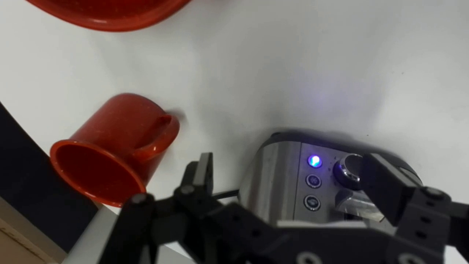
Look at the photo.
- To pick up the red mug @ (119, 136), how wide is it across?
- roughly 72 millimetres
- Which of the two, the red mug @ (119, 136) or the knob @ (346, 171), is further from the camera?
- That would be the red mug.
- How long is the red mug @ (119, 136), measured along its longest visible side?
- Estimated 112 millimetres.
